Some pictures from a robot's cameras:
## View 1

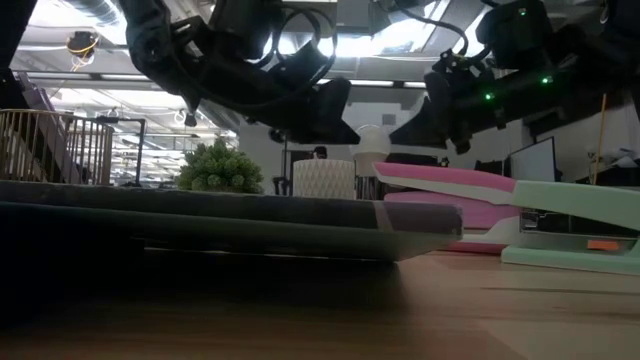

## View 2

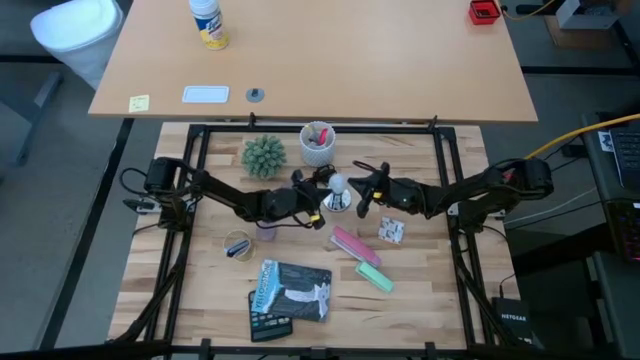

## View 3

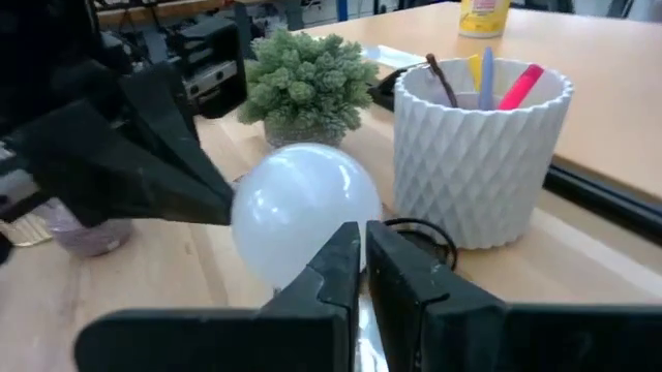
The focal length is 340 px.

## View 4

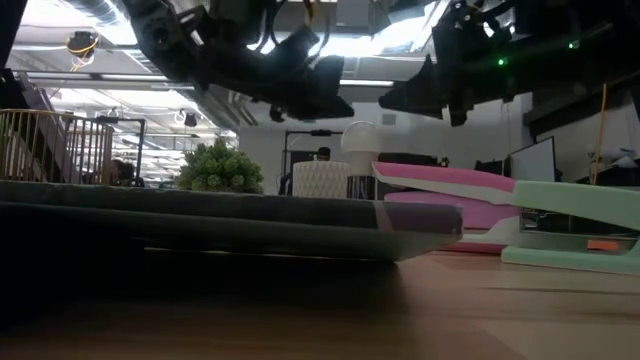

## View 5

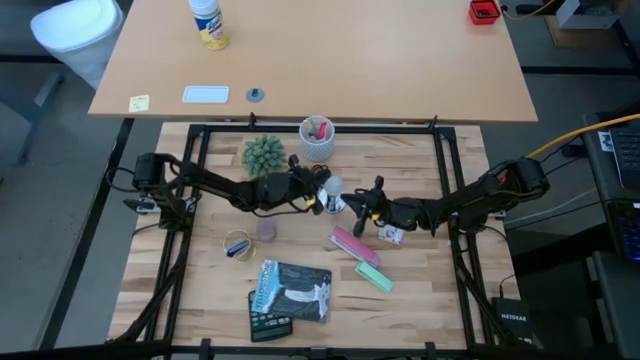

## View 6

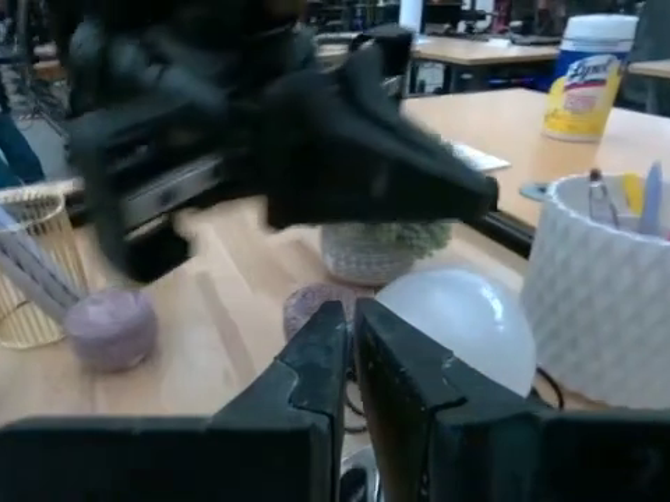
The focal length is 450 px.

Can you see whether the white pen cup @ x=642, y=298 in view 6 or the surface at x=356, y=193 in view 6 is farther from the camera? The white pen cup @ x=642, y=298 in view 6
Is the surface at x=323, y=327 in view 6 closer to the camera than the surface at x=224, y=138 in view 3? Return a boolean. True
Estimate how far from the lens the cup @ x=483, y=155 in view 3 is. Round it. 8 inches
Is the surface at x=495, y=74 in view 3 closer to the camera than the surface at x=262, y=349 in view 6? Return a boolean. True
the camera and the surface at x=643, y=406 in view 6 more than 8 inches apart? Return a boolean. True
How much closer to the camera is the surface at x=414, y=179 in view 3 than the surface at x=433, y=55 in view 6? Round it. 66 inches
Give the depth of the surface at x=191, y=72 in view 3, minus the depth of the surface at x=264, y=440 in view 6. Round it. 6 inches
